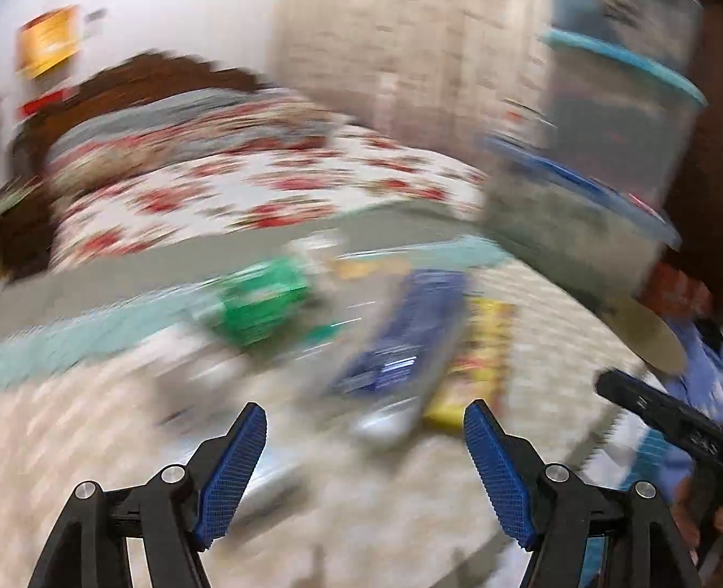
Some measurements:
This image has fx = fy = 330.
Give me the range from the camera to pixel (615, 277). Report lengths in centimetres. Roughly 51.4 cm from the viewpoint.
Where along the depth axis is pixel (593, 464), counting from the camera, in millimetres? The depth is 212 mm.
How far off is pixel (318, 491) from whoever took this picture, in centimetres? 18.2 cm from the camera.
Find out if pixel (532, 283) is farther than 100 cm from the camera Nope
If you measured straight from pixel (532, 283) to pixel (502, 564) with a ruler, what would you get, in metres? approx 0.414 m
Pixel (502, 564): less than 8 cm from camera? Nope
